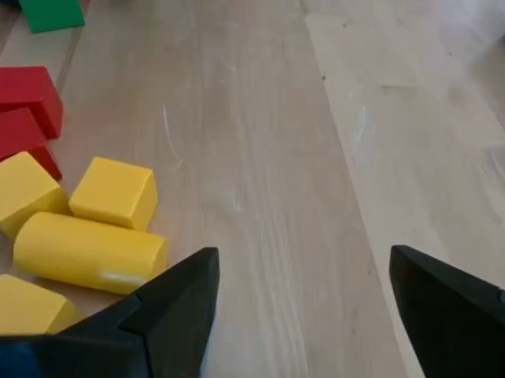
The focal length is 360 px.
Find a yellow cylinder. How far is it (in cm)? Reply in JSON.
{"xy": [80, 252], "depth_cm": 15.5}
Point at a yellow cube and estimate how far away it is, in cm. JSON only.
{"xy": [114, 197], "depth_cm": 16.8}
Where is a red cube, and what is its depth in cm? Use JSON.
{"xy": [19, 87], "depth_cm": 19.7}
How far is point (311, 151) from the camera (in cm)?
24.0
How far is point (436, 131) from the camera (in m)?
0.269
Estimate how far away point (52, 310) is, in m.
0.137
